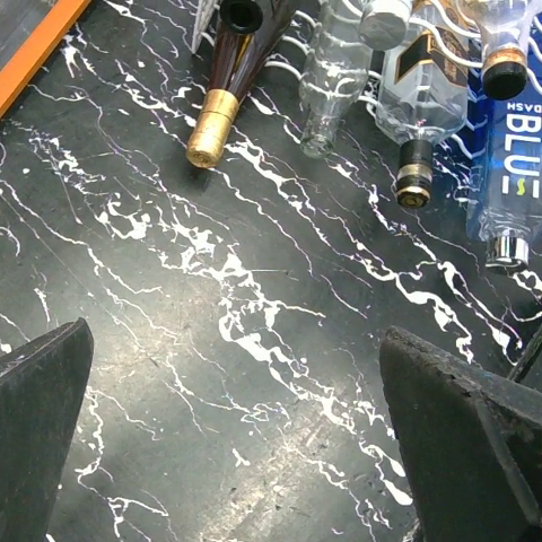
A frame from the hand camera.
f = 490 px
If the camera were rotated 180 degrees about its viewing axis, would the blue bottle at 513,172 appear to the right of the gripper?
No
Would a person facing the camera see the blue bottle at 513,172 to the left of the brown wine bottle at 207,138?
Yes
